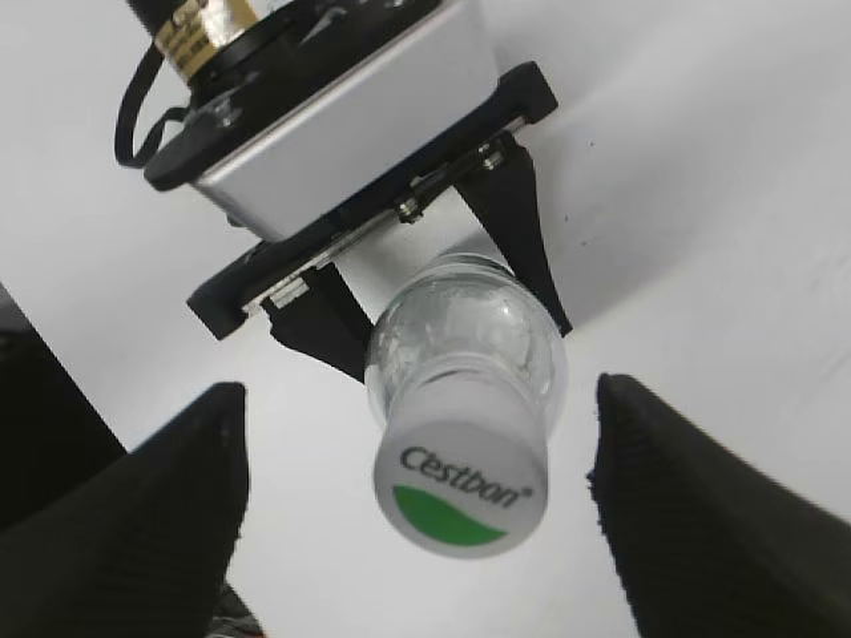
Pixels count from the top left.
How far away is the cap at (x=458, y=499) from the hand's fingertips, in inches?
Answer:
Approximately 0.5 in
